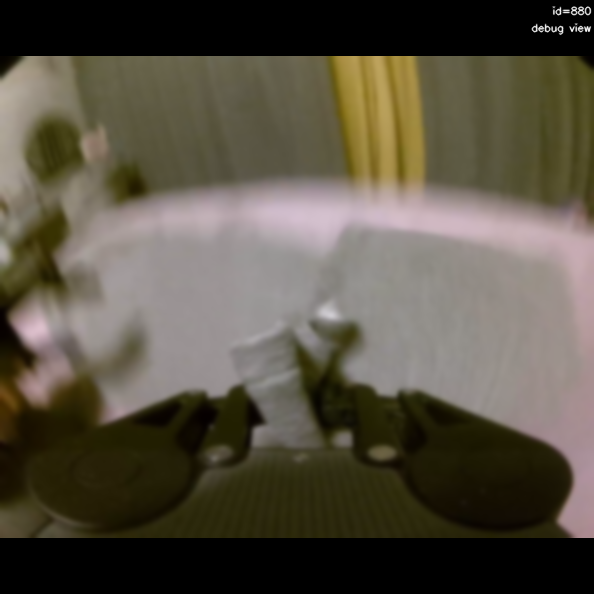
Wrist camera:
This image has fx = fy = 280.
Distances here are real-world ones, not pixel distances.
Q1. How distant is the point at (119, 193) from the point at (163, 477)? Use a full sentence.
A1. The point at (163, 477) and the point at (119, 193) are 1729 millimetres apart.

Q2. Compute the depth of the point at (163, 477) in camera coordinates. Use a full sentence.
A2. The point at (163, 477) is at a depth of 44 millimetres.

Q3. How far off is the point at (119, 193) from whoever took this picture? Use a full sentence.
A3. Seen from the camera, the point at (119, 193) lies at a depth of 1235 millimetres.

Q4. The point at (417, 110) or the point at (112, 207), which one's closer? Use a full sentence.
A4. Between the point at (112, 207) and the point at (417, 110), the one more in the foreground is the point at (417, 110).

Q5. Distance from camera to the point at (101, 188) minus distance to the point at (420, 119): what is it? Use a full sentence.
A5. The point at (101, 188) is farther from the camera than the point at (420, 119) by 354 millimetres.

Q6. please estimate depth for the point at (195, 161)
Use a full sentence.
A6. Along the camera's viewing axis, the point at (195, 161) is 1168 millimetres out.

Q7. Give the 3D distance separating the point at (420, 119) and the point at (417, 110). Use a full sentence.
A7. Taking depth into account, the point at (420, 119) and the point at (417, 110) are 39 millimetres apart.

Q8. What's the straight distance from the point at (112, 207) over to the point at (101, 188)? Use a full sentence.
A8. The point at (112, 207) and the point at (101, 188) are 142 millimetres apart.

